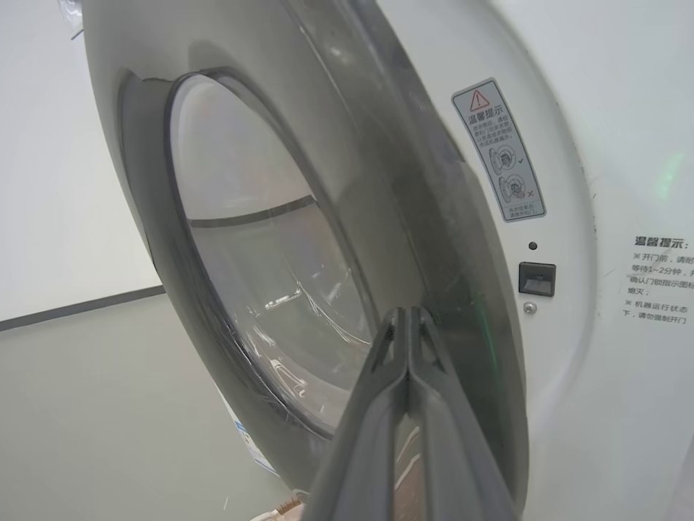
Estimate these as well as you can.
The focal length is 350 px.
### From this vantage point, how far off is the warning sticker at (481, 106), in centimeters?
Approx. 21.8 cm.

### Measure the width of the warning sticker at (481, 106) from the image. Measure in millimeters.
Approx. 26 mm.

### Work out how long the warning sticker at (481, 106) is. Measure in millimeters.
Approx. 89 mm.

